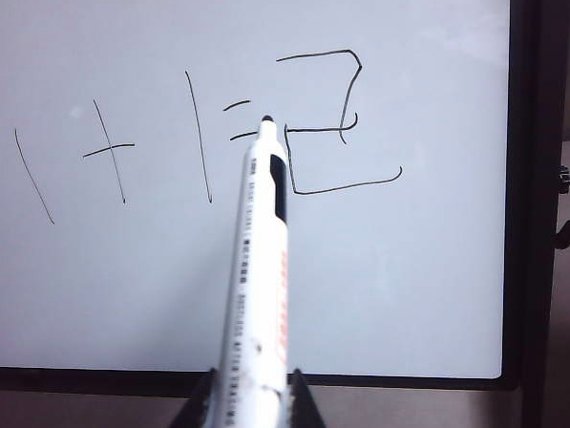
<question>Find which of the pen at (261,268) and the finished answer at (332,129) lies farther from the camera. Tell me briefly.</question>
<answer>Probably the finished answer.</answer>
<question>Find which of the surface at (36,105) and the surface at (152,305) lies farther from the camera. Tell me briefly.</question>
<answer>Probably the surface at (152,305).</answer>
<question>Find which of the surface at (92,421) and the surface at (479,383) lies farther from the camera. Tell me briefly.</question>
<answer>Probably the surface at (92,421).</answer>
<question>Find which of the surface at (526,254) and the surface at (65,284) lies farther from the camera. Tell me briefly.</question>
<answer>Probably the surface at (65,284).</answer>
